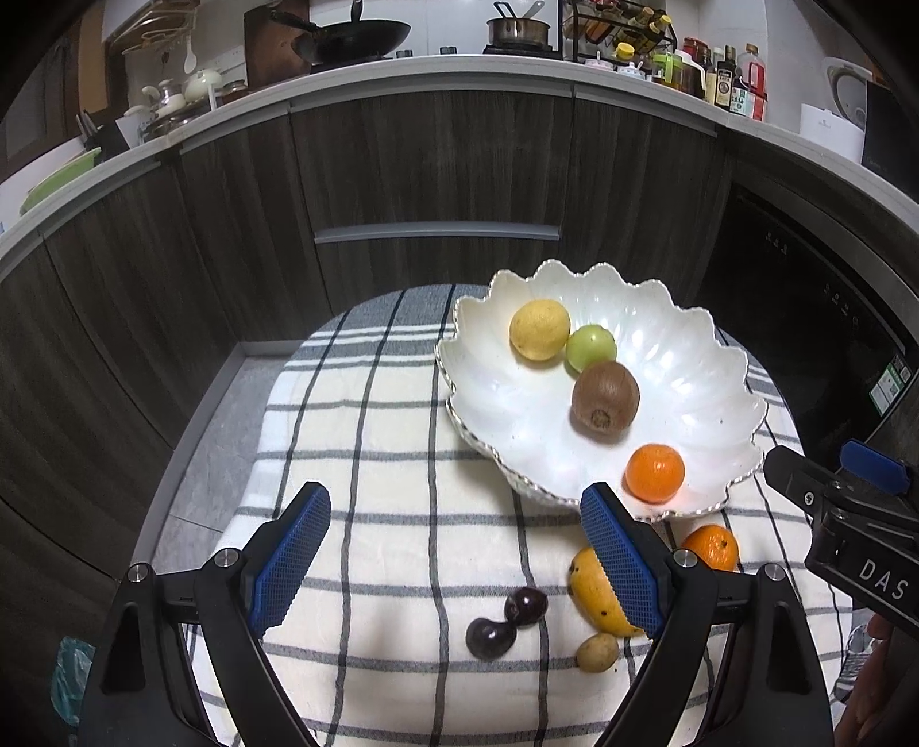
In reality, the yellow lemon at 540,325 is 2.2 inches wide.
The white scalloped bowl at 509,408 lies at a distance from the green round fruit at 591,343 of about 3.6 inches.
